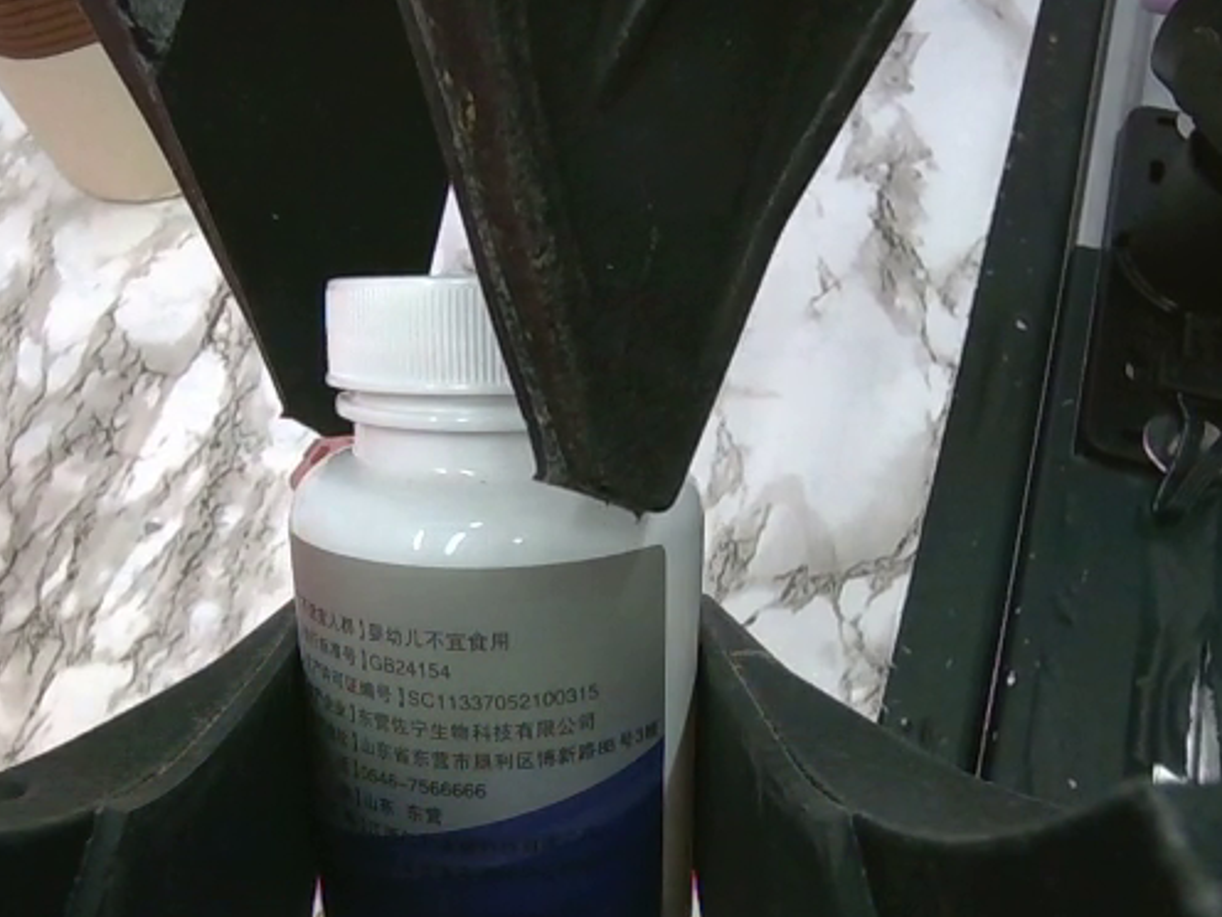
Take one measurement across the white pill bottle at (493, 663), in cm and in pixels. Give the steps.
Physical size ≈ 4.5 cm
Edges: (304, 663), (695, 663)
Apparent size = 695 - 304 = 391 px
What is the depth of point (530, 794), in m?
0.101
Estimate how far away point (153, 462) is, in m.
0.386
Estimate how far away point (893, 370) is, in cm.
38.7
